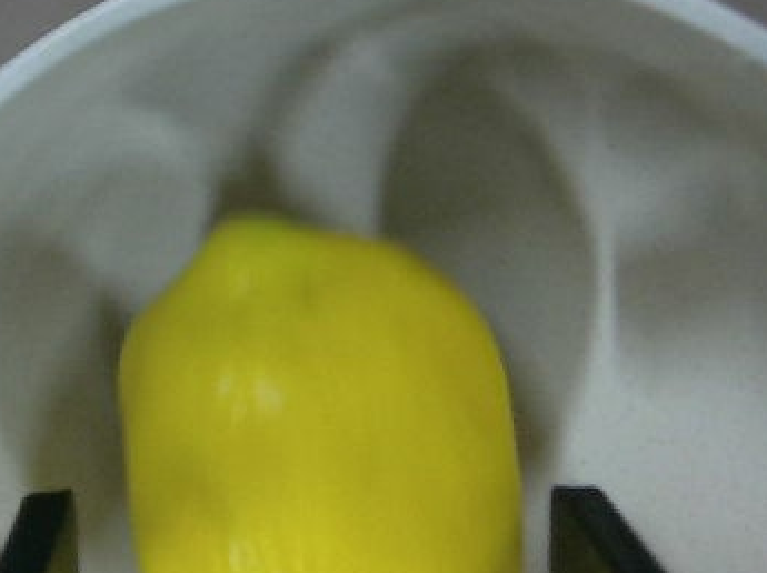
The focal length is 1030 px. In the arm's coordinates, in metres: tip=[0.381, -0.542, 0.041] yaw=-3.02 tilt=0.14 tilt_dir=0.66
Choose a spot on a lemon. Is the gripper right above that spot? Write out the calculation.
Lemon: at (325, 478)
Where the gripper would land: (309, 533)
Error right in the image ≈ 0.003 m
Error up in the image ≈ 0.020 m
Image right, in the arm's axes = (cos(yaw), sin(yaw)) = (cos(-3.02), sin(-3.02)) = (-0.993, -0.121)
Image up, in the arm's axes = (-sin(yaw), cos(yaw)) = (0.121, -0.993)
Move = error right · image right + error up · image up = 0.003 · (-0.993, -0.121) + 0.020 · (0.121, -0.993) = (-0.001, -0.020) m
New position = tip + move = (0.381, -0.542) + (-0.001, -0.020) = (0.380, -0.562) m
Distance to move = √((-0.001)² + (-0.020)²) = 0.02002 m
Lined up (within 0.02 m)? 0.02002 ≥ 0.02, so no
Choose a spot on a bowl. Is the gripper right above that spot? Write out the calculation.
Bowl: at (690, 234)
Where the gripper would land: (309, 533)
Error right in the image ≈ 0.065 m
Error up in the image ≈ 0.039 m
Image right, in the arm's axes = (cos(yaw), sin(yaw)) = (cos(-3.02), sin(-3.02)) = (-0.993, -0.121)
Image up, in the arm's axes = (-sin(yaw), cos(yaw)) = (0.121, -0.993)
Move = error right · image right + error up · image up = 0.065 · (-0.993, -0.121) + 0.039 · (0.121, -0.993) = (-0.060, -0.047) m
New position = tip + move = (0.381, -0.542) + (-0.060, -0.047) = (0.321, -0.589) m
Distance to move = √((-0.060)² + (-0.047)²) = 0.076 m
Lined up (within 0.02 m)? 0.076 ≥ 0.02, so no
